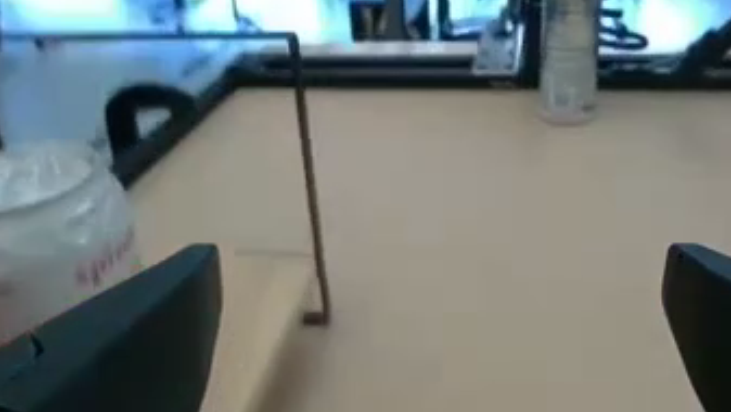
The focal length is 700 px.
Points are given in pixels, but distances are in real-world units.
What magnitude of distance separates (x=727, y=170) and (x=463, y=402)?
0.355 metres

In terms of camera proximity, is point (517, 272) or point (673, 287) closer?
point (673, 287)

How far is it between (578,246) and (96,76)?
11.342 ft

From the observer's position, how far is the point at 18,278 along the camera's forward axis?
0.236 metres

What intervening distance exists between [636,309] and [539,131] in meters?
0.285

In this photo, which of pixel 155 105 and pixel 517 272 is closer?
pixel 517 272

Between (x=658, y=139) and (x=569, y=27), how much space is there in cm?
13.8

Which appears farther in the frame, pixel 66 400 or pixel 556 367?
pixel 556 367

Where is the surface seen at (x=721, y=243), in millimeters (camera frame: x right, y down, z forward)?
(253, 26, 494)

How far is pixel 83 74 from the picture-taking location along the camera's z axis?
3.589 meters

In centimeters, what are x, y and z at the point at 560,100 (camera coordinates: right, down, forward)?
(20.0, -10.8, 70.8)

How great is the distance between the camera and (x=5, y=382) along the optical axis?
6.6cm

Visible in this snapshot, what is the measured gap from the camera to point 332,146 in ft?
2.269

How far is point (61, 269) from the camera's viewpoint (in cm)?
24.0

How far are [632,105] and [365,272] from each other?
15.78 inches

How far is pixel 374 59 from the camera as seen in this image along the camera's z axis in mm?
883

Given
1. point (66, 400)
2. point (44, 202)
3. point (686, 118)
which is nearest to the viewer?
point (66, 400)

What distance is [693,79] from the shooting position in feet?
2.417

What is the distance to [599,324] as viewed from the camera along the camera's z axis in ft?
1.409

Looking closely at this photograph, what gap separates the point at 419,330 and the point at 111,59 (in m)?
3.773

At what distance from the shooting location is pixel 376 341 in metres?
0.429

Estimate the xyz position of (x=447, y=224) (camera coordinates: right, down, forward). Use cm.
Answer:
(6.4, 1.3, 54.7)

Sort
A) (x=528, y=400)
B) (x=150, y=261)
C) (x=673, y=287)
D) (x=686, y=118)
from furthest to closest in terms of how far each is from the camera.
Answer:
1. (x=686, y=118)
2. (x=150, y=261)
3. (x=528, y=400)
4. (x=673, y=287)
